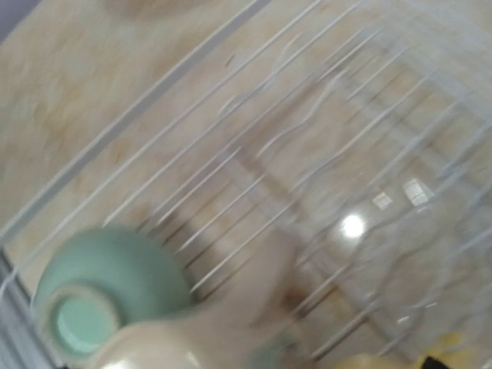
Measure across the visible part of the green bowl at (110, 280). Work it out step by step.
True size ~ 9.6 cm
Edges: (37, 321), (166, 252)
Apparent size = sqrt((166 - 37)**2 + (321 - 252)**2) = 146 px
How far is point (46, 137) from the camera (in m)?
0.41
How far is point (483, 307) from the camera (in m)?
0.24
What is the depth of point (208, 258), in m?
0.31
